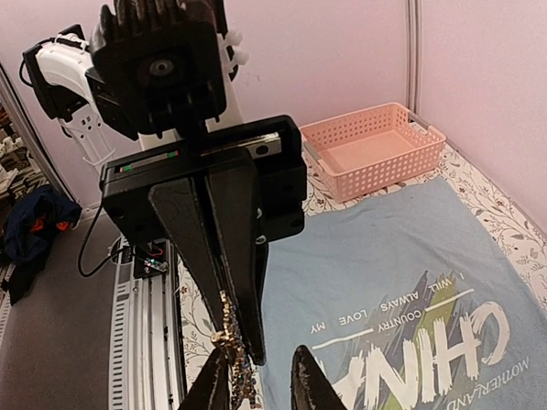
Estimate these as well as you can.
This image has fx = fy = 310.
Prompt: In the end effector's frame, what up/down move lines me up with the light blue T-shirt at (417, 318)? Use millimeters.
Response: 253 mm down.

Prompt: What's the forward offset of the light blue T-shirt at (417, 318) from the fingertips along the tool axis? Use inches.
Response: About 9.0 in.

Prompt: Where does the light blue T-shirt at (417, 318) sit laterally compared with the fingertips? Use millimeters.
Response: 246 mm right.

